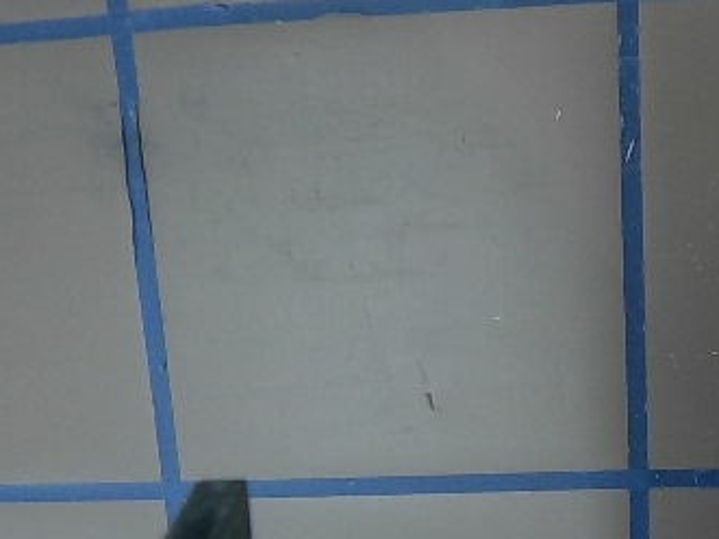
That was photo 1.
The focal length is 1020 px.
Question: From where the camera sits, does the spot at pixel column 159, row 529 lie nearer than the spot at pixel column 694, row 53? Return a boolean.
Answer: False

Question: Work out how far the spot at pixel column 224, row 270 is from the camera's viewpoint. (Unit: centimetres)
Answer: It's roughly 51 centimetres from the lens.

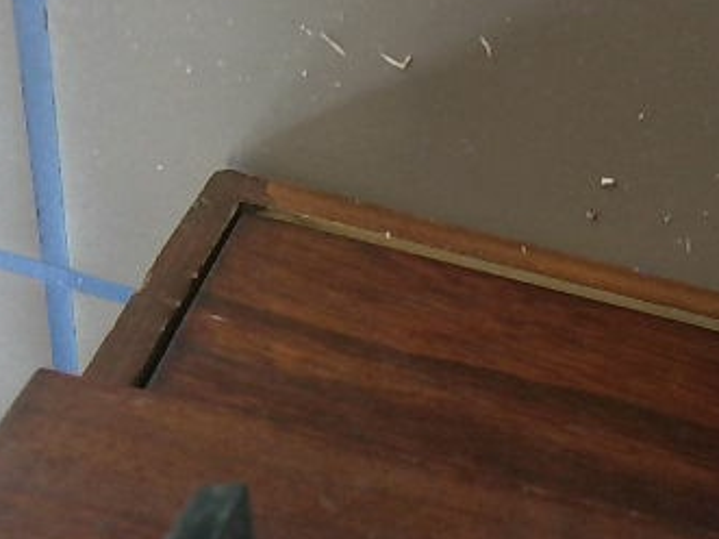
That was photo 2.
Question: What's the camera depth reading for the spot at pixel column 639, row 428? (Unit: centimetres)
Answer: It's roughly 26 centimetres from the lens.

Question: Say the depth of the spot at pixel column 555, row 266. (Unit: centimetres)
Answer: Around 29 centimetres.

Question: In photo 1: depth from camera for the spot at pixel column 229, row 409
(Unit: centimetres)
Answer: That's 52 centimetres.

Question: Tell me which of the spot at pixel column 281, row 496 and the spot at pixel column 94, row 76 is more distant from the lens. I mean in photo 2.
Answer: The spot at pixel column 94, row 76 is further.

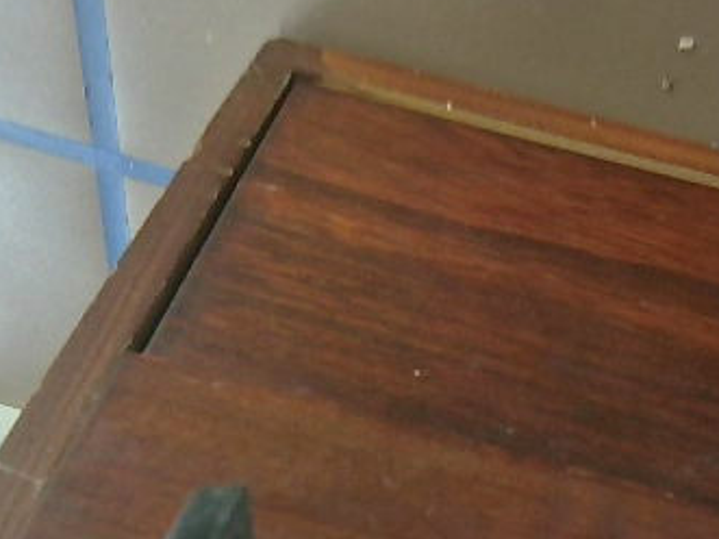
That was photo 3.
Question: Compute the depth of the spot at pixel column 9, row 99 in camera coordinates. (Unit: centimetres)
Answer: About 35 centimetres from the camera.

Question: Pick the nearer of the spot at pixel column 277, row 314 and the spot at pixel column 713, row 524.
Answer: It's the spot at pixel column 713, row 524.

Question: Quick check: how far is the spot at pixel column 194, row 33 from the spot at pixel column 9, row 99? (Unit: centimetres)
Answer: Around 8 centimetres, point to point.

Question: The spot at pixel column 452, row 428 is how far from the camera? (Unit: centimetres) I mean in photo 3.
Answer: It's about 21 centimetres away.

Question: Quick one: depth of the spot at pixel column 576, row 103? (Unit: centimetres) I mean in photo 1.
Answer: Approximately 46 centimetres.

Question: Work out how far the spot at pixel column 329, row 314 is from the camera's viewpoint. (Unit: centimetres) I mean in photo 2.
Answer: Maybe 27 centimetres.

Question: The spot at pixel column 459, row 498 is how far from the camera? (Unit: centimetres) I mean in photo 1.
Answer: The depth is 51 centimetres.

